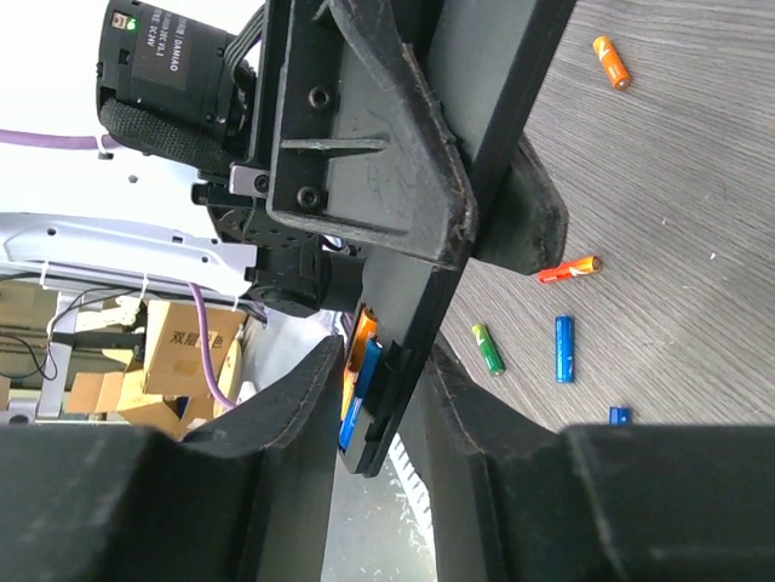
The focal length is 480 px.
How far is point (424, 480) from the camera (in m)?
0.40
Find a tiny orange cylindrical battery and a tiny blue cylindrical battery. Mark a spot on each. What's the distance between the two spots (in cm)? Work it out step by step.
Tiny orange cylindrical battery: at (607, 53), depth: about 30.7 cm
Tiny blue cylindrical battery: at (563, 324), depth: about 30.3 cm
Offset across the image: about 17.9 cm
Depth offset = 30.7 - 30.3 = 0.4 cm
Distance = sqrt(offset across the image^2 + depth offset^2) = sqrt(17.9^2 + 0.4^2) = 17.9 cm
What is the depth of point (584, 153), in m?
0.32
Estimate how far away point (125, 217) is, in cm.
30.2
